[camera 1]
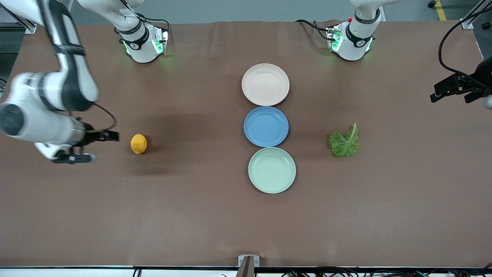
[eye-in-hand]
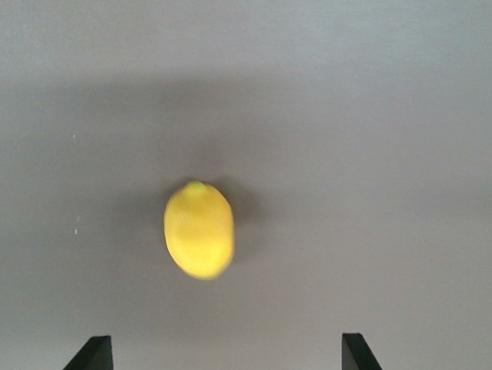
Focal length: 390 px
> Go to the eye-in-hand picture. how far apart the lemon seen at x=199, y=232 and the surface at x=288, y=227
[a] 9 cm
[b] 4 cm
a
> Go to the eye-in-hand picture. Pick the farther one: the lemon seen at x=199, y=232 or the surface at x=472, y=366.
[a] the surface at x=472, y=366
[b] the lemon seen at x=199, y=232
a
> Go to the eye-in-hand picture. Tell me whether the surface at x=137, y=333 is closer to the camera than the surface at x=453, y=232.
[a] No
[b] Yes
a
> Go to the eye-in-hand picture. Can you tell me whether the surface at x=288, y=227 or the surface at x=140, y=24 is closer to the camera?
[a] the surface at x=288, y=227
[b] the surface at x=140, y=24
b
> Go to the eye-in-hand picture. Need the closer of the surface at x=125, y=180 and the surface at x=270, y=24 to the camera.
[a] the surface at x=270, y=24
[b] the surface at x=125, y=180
a
